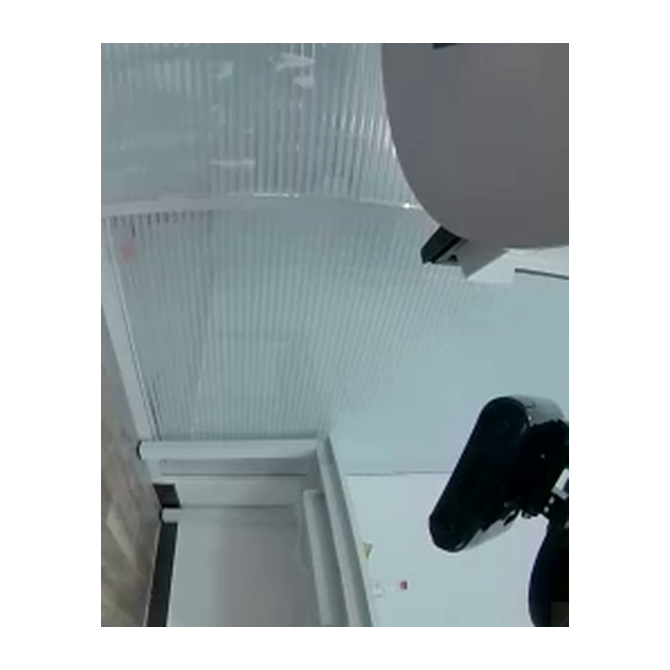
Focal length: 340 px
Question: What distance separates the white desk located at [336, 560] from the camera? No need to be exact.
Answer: 85 cm

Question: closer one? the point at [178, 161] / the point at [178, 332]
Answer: the point at [178, 161]

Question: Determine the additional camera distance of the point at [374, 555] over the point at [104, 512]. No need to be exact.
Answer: 59 cm

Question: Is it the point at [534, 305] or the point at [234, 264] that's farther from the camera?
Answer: the point at [534, 305]

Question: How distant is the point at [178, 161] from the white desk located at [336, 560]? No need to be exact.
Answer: 110 cm

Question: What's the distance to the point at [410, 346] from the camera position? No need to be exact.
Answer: 112 cm

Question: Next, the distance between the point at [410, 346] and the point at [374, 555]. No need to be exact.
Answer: 88 cm

